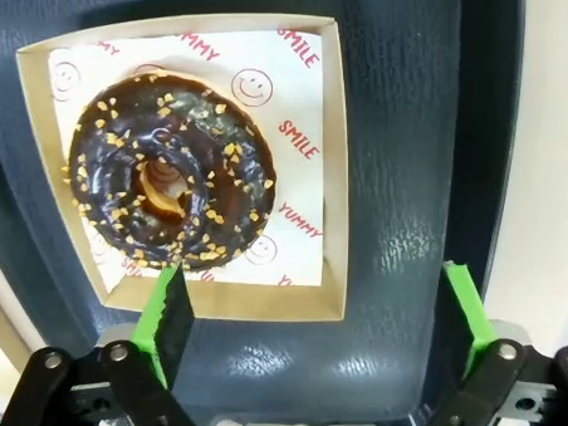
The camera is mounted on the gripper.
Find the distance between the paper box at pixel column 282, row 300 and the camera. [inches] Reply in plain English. The camera sees the paper box at pixel column 282, row 300 at a depth of 8.7in.
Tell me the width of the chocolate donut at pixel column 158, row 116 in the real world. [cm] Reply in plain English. The width of the chocolate donut at pixel column 158, row 116 is 8.8cm.
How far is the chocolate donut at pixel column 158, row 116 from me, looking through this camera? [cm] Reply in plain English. The camera sees the chocolate donut at pixel column 158, row 116 at a depth of 16.6cm.
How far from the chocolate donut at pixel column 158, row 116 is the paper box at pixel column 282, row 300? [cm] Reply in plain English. Going straight from the paper box at pixel column 282, row 300 to the chocolate donut at pixel column 158, row 116 covers 11.3cm.
